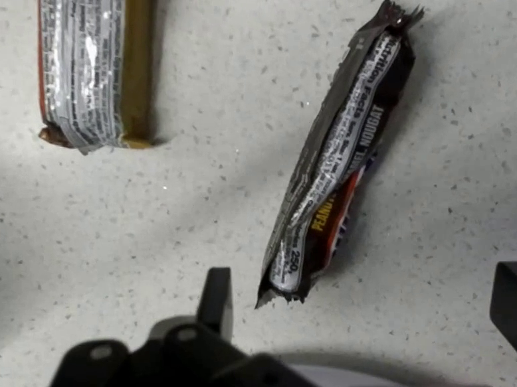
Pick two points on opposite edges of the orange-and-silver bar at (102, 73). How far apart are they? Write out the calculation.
Actual size ≈ 4.6 cm
Edges: (39, 74), (152, 73)
Apparent size = sqrt((152 - 39)^2 + (74 - 73)^2) = 113 px
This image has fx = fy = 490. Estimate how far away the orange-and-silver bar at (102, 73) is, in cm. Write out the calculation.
Distance = focal length * actual size / apparent size = 490 * 4.6 / 113 = 19.9 cm
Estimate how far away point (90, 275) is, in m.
0.253
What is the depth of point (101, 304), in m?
0.257
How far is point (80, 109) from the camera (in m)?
0.204
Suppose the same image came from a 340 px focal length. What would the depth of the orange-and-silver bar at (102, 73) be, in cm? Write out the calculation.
Distance = focal length * actual size / apparent size = 340 * 4.6 / 113 = 13.8 cm
